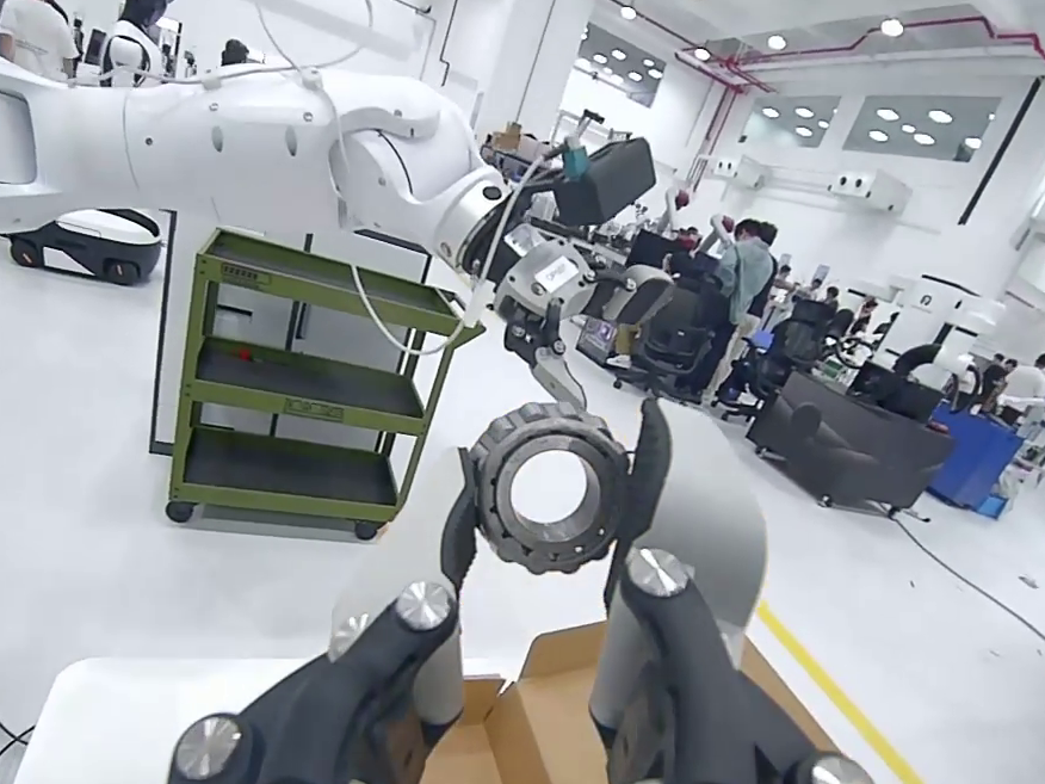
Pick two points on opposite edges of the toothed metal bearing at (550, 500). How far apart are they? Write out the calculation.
Physical span ≈ 3.6 cm
Endpoints: (547, 404), (553, 572)
Span in pixels = √((553 - 547)² + (572 - 404)²) = 168 px
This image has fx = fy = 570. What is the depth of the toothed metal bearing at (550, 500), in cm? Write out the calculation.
Distance from the camera = focal length · physical span / span in pixels = 570 · 3.6 / 168 = 12.2 cm
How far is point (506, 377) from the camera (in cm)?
340.9
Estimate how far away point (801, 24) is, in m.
4.985
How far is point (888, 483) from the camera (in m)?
3.128
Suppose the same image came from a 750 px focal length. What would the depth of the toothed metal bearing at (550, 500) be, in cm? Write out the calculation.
Distance from the camera = focal length · physical span / span in pixels = 750 · 3.6 / 168 = 16.1 cm
